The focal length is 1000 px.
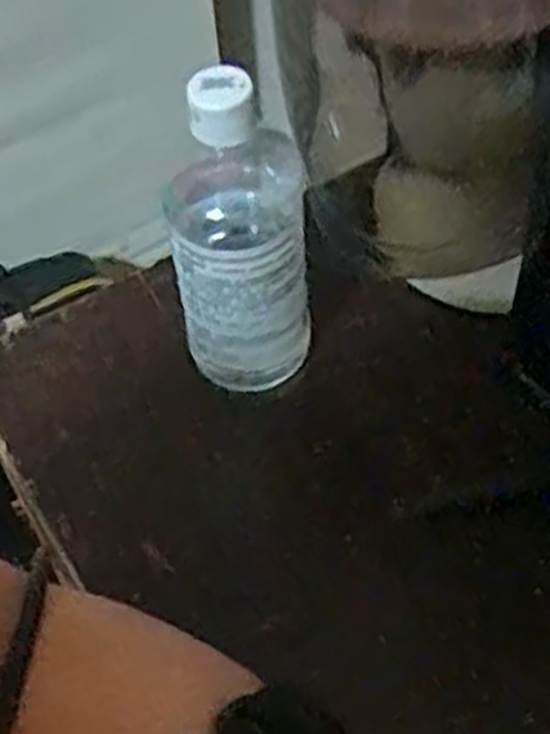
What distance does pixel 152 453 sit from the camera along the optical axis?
0.585 metres

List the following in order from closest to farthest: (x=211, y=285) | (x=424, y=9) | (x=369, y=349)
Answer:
(x=424, y=9), (x=211, y=285), (x=369, y=349)

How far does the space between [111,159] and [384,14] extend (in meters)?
0.577

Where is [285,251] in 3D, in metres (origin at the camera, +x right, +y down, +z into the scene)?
(0.005, -0.054, 0.494)

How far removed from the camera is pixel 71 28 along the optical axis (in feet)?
3.175

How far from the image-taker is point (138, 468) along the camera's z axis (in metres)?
0.584

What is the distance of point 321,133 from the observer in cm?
54.1

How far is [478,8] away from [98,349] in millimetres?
281

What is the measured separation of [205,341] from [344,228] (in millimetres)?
106

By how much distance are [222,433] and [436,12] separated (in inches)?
9.85

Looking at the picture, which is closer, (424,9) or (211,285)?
(424,9)

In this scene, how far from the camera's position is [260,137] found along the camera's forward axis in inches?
20.41

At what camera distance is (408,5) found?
1.479 feet

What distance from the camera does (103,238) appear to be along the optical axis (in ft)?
3.639

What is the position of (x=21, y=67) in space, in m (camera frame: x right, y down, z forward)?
(-0.227, -0.264, 0.940)

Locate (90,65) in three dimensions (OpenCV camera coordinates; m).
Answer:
(-0.174, -0.281, 0.991)

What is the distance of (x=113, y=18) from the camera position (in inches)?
38.78

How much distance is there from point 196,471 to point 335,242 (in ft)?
0.502

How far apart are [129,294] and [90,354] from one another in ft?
0.141

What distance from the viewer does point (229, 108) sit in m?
0.450

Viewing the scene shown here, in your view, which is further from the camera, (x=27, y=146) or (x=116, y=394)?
(x=27, y=146)

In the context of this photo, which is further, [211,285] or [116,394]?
[116,394]

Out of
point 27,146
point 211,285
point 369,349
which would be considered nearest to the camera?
point 211,285
